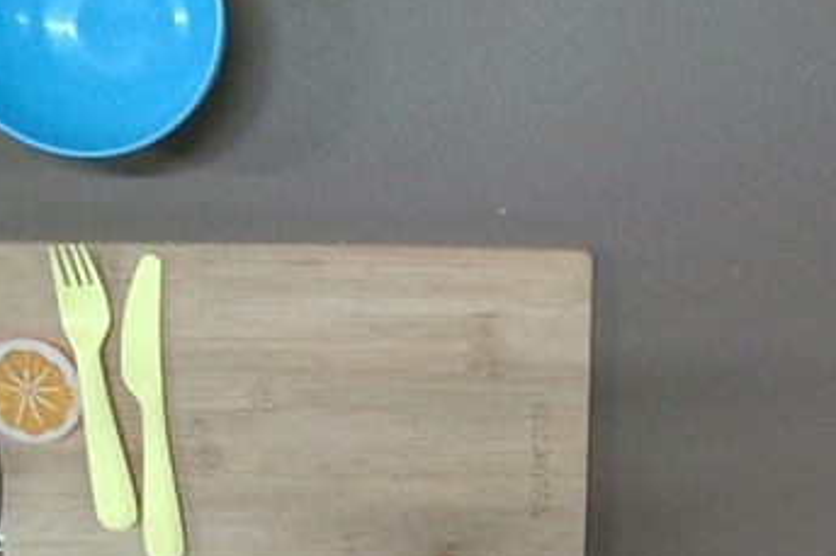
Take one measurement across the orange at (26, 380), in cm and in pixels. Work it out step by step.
True size ≈ 5.5 cm
Edges: (26, 338), (26, 440)
Apparent size = 440 − 338 = 102 px
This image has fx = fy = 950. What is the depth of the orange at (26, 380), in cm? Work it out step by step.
Depth = focal length × true size / apparent size = 950 × 5.5 / 102 = 51.2 cm
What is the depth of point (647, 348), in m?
0.531
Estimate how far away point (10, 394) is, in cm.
50.0
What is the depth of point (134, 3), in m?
0.468
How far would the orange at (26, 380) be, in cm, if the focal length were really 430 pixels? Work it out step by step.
Depth = focal length × true size / apparent size = 430 × 5.5 / 102 = 23.2 cm
